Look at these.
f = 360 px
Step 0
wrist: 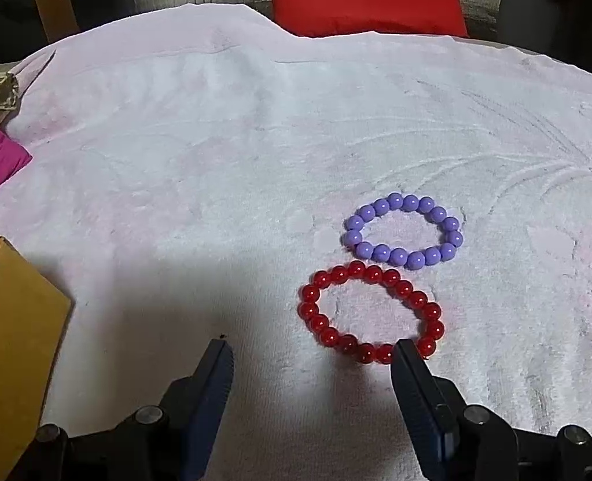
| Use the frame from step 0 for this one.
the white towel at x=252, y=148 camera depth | 10.4 inches |
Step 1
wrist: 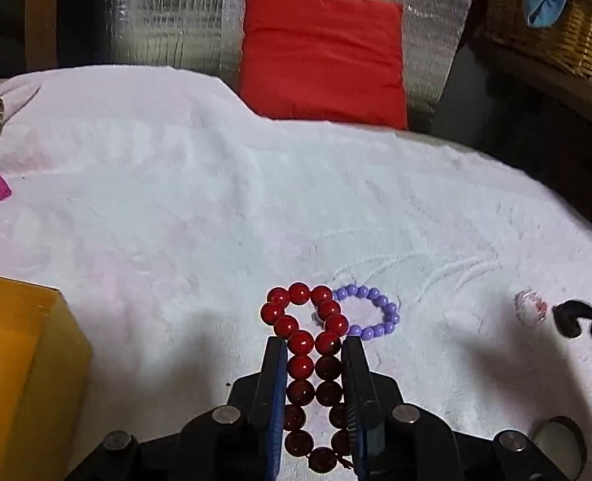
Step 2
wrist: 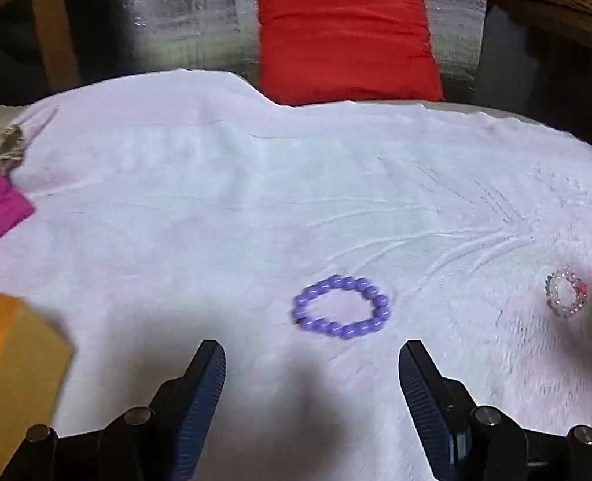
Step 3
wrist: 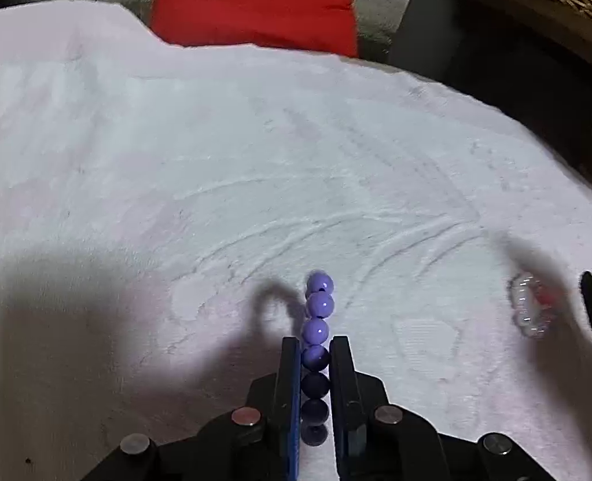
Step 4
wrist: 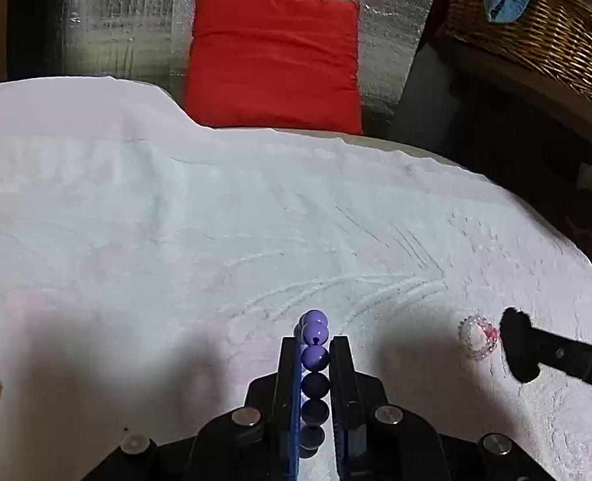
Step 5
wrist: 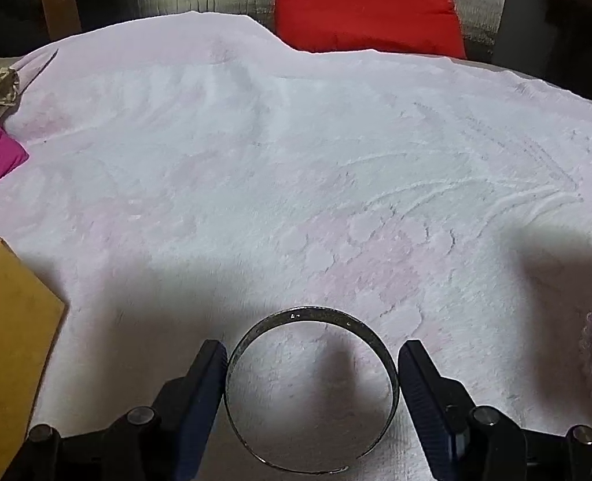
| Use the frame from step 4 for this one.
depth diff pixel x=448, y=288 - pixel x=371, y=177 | -7.0 inches |
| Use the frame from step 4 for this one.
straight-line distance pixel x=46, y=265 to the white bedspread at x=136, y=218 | 4.1 inches |
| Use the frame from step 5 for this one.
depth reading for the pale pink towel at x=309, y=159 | 10.5 inches |
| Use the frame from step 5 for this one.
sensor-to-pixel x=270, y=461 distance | 5.0 inches |
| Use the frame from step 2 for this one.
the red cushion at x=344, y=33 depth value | 26.2 inches |
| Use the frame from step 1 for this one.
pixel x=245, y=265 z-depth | 11.6 inches |
